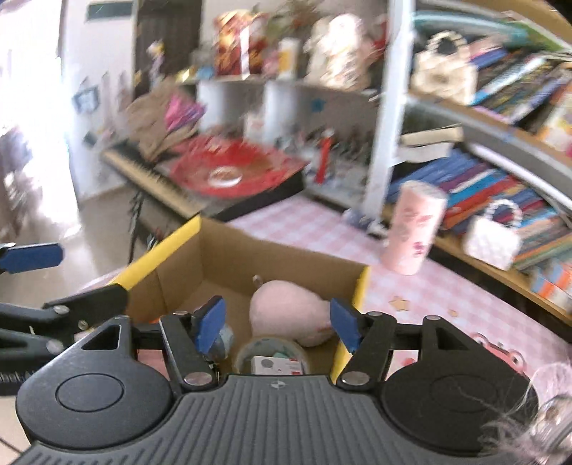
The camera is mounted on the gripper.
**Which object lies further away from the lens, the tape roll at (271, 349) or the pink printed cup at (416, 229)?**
The pink printed cup

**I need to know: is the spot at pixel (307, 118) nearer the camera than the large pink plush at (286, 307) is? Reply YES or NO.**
NO

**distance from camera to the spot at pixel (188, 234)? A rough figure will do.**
Approx. 35 cm

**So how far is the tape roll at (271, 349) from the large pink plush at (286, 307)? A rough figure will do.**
Approx. 5 cm

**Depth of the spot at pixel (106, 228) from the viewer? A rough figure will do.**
Approx. 182 cm

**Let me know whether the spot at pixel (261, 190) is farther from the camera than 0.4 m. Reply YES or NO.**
YES

